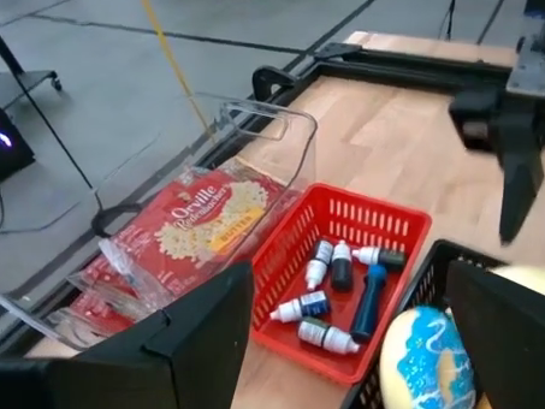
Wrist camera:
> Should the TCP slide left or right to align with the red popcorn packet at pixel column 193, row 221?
Left
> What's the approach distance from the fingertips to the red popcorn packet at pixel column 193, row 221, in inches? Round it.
9 inches
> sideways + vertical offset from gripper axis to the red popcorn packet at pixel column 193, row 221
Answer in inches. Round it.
5 inches left, then 3 inches down
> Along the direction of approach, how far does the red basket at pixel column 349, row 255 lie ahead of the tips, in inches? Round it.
8 inches
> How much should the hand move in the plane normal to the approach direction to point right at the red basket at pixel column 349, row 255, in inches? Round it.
1 inch right, then 4 inches down
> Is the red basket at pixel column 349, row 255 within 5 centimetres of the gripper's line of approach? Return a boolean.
False
